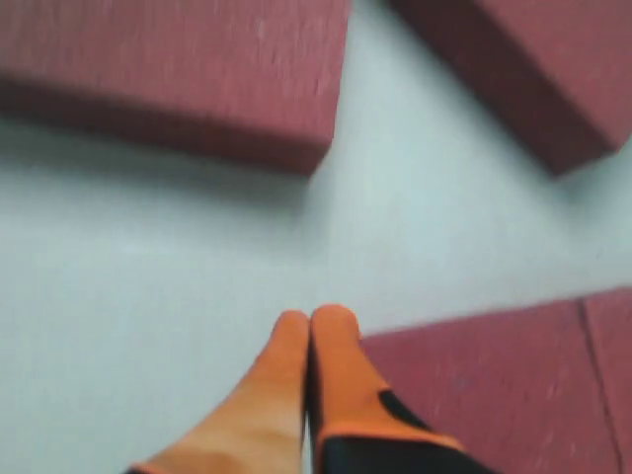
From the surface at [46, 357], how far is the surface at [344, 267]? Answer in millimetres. It's about 144 millimetres.
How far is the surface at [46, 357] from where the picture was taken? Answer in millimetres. About 216 millimetres from the camera.
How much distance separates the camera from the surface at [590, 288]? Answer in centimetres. 28.5 centimetres.
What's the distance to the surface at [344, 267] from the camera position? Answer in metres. 0.256 metres, roughly.
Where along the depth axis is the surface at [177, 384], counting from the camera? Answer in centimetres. I'd estimate 22.5 centimetres.
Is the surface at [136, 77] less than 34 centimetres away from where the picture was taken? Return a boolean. true
